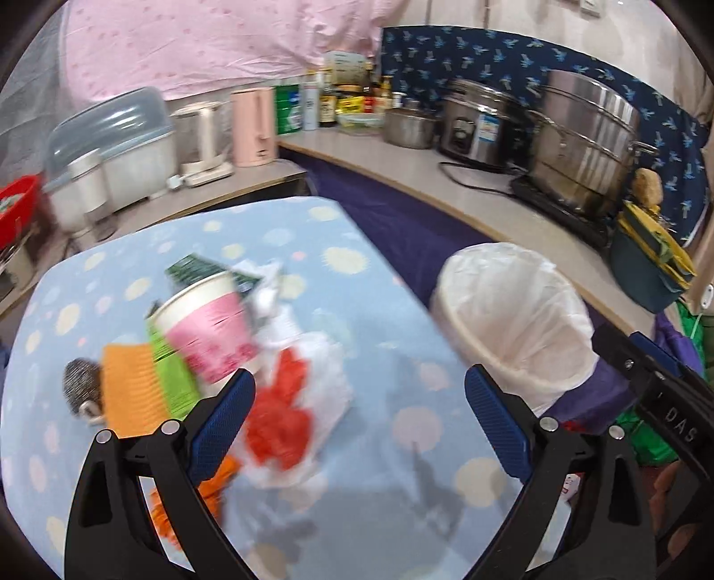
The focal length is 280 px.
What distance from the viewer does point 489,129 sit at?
605 mm

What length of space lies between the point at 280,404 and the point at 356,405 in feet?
0.245

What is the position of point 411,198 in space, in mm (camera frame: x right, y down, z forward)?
(125, -214, 610)

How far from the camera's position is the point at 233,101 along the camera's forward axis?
592 mm

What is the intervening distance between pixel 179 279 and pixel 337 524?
27.3 centimetres

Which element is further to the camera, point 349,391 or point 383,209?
point 383,209

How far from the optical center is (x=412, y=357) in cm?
27.9

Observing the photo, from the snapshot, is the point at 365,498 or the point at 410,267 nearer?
the point at 365,498

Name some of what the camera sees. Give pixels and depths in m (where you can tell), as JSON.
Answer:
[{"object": "pink cup", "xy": [205, 329], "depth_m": 0.184}, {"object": "green packet", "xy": [172, 379], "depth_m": 0.179}, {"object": "dark green wrapper", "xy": [197, 267], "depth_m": 0.259}, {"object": "orange sponge", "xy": [130, 388]}, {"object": "dark scrubber", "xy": [80, 384]}, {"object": "tabletop", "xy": [402, 428], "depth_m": 0.219}]

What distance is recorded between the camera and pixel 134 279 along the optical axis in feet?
0.993

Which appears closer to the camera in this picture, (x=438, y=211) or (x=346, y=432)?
(x=346, y=432)

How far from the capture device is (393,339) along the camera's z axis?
11.53 inches

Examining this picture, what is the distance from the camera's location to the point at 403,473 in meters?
0.189

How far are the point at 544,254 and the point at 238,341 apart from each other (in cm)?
46.8

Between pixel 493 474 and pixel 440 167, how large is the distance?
664 millimetres

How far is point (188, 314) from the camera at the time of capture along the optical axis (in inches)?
7.04

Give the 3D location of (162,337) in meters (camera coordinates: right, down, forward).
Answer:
(-0.183, 0.045, 0.207)

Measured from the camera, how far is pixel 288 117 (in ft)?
2.578
